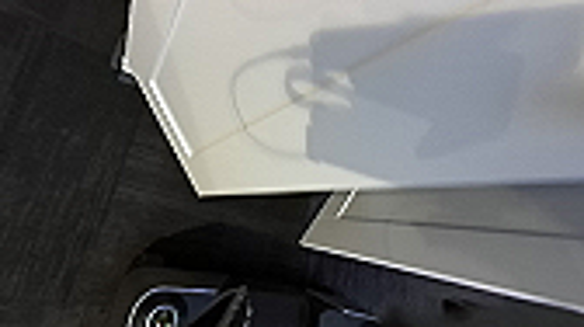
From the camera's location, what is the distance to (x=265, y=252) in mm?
1005

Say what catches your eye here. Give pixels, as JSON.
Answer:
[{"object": "white wardrobe panel", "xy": [366, 95]}]

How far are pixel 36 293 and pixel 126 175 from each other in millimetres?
330

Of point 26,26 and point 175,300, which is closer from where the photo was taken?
point 175,300

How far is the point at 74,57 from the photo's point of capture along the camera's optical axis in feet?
2.57

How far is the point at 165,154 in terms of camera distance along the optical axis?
0.88m

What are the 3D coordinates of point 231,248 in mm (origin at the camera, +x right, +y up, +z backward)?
(-173, -233, -948)

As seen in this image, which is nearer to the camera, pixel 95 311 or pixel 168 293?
pixel 168 293

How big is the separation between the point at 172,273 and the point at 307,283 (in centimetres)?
53.2

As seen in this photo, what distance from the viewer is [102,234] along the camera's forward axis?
0.79 metres

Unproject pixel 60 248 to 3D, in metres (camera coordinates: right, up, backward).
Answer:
(-0.543, -0.183, -0.740)

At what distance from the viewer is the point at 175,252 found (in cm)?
86.8

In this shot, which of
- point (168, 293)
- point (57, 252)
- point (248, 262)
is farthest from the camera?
point (248, 262)

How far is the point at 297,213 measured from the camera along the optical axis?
1.07 metres

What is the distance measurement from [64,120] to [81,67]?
0.14 m

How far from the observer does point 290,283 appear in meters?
1.04

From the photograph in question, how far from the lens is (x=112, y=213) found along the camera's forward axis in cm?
80.1

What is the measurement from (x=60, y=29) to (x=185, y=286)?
27.84 inches
